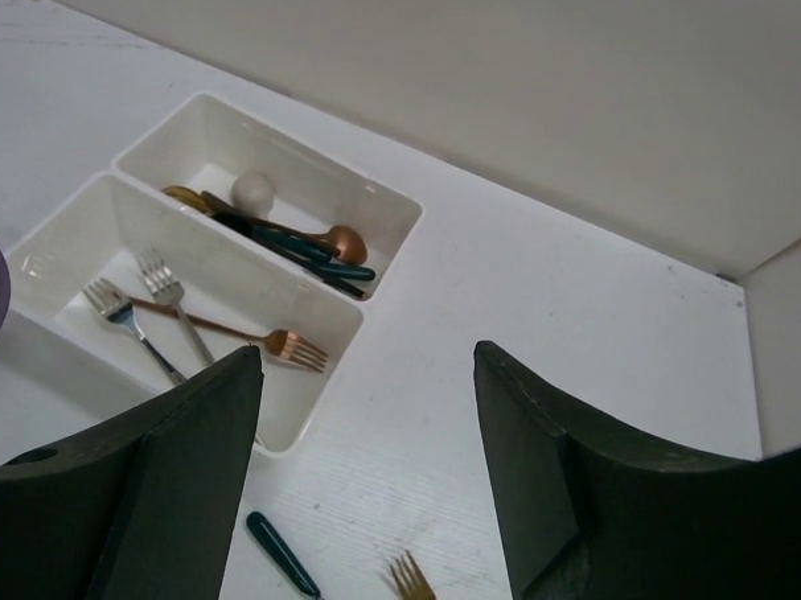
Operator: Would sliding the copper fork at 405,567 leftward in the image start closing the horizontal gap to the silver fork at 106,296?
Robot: yes
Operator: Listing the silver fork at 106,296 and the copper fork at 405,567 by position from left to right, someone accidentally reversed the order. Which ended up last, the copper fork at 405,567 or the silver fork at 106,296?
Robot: the silver fork
